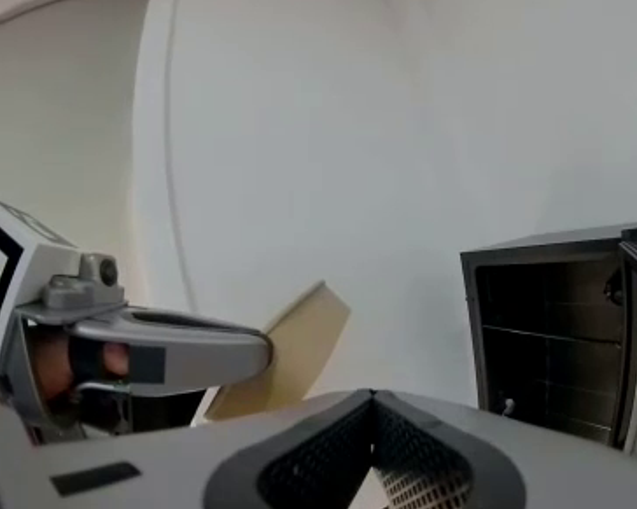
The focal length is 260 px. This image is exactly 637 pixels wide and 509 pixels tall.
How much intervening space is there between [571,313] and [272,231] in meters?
0.867

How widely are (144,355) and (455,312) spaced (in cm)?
104.5

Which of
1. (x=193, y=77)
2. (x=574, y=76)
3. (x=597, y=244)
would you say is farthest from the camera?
(x=193, y=77)

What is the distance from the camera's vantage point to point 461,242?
35.95 inches

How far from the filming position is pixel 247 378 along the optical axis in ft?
0.477

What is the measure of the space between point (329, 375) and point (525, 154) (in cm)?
93.0

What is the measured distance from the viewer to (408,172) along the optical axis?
0.931 m

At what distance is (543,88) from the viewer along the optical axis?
528 millimetres

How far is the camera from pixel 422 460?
69mm

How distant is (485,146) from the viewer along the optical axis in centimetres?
75.4

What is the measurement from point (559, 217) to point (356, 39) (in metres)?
1.028

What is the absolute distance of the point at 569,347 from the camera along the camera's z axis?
484mm

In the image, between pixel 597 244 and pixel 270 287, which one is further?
pixel 270 287

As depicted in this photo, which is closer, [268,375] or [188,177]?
[268,375]

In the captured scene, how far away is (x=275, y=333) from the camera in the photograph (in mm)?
169

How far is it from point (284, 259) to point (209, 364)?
0.652 meters

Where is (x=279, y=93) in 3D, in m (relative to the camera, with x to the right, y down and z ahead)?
(-0.146, -0.529, 0.823)

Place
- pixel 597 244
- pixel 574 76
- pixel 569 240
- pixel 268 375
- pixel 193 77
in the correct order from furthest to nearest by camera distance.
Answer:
pixel 193 77, pixel 574 76, pixel 569 240, pixel 597 244, pixel 268 375

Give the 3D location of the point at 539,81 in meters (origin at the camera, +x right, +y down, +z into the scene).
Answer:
(0.618, -0.534, 0.530)

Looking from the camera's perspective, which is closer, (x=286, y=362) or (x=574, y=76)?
(x=286, y=362)

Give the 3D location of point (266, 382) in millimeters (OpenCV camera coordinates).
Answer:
(-34, 79, 158)

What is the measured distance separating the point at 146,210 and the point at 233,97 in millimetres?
428

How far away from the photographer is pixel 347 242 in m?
0.841
